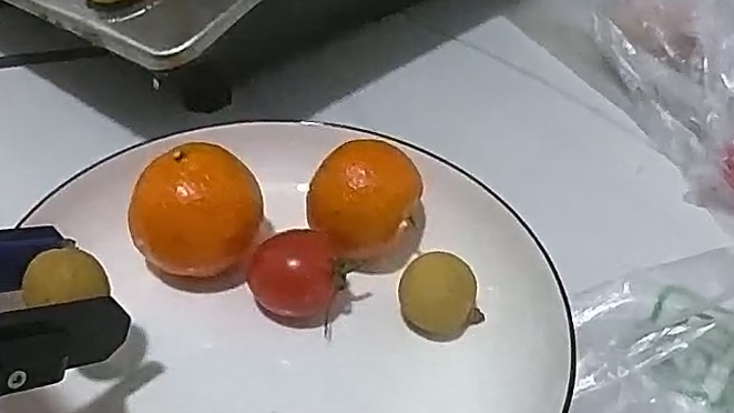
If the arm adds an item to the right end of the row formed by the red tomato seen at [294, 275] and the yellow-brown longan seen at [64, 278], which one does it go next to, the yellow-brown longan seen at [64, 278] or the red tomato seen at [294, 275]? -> the red tomato
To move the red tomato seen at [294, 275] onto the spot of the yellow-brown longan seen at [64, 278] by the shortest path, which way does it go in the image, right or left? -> left
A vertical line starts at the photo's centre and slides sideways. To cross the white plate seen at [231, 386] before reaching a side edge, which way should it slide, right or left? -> left
